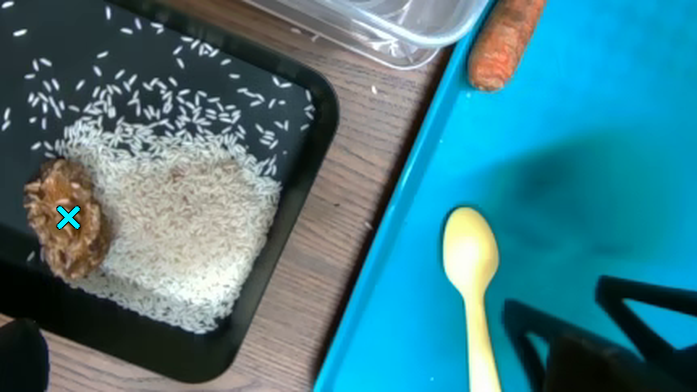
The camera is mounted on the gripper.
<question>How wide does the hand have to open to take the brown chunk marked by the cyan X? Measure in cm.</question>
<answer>3.8cm</answer>
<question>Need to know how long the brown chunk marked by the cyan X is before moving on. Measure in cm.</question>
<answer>6.6cm</answer>
